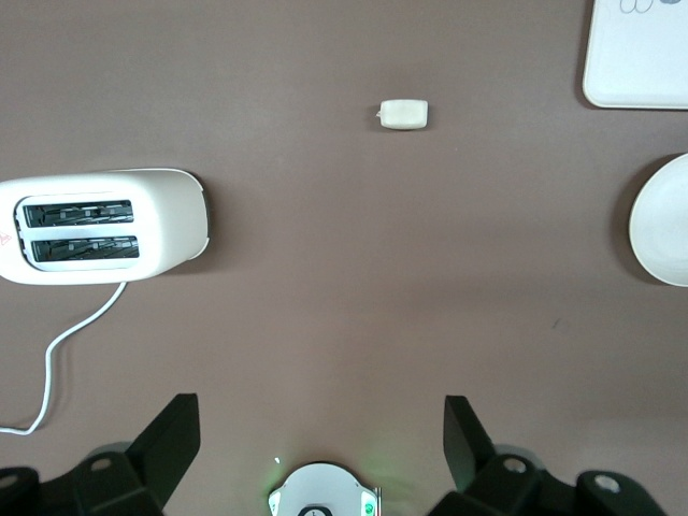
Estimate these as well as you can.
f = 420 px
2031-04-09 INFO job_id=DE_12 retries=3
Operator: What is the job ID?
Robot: It's DE_12
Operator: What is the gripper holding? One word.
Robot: Nothing
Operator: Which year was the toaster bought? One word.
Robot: Unknown
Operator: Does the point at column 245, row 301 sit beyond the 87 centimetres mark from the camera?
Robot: no
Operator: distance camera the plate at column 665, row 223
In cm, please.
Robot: 61.3 centimetres
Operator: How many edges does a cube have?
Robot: Twelve edges
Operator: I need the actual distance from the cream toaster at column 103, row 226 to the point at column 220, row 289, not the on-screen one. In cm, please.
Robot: 20.9 centimetres
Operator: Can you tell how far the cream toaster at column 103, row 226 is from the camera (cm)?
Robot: 48.7 centimetres
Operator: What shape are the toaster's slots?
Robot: Long, narrow rectangles
